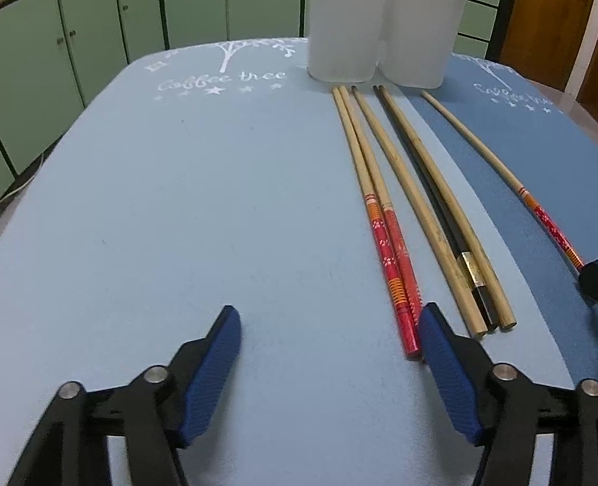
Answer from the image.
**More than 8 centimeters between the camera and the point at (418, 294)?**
yes

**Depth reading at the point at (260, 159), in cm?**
Maybe 19.5 centimeters.

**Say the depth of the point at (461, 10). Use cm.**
Its depth is about 21.3 centimeters.

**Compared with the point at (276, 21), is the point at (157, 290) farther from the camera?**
no

